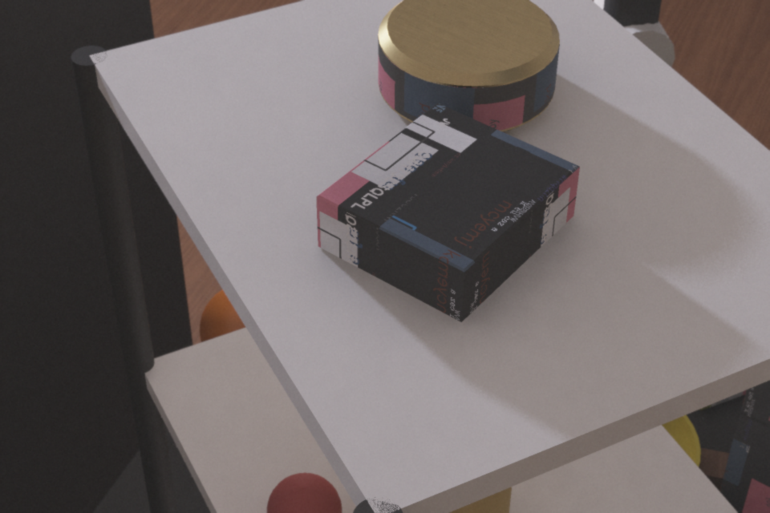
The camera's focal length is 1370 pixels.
Say whether pixel column 154, row 498 sits closer to the lens than pixel column 519, row 206 does.
A: No
B: Yes
A
What's the z-distance of the box located at column 447, row 209 from the camera?
A: 0.177 m
B: 0.550 m
C: 0.100 m
D: 0.312 m
B
Can you measure the box located at column 447, row 209 to the can located at column 468, row 59?
A: 0.319 m
B: 0.146 m
C: 0.099 m
D: 0.216 m
C
what depth is the can located at column 468, row 59 at
A: 0.619 m
B: 1.170 m
A
Distance from camera: which is greater, pixel column 136, row 490 or pixel column 636, row 124?
A: pixel column 636, row 124
B: pixel column 136, row 490
B
the depth at pixel column 279, row 385?
A: 0.817 m
B: 1.842 m
C: 2.767 m
D: 1.227 m
A
Between pixel column 126, row 140 and pixel column 301, row 117, which is nearer the lens?
A: pixel column 126, row 140
B: pixel column 301, row 117
B
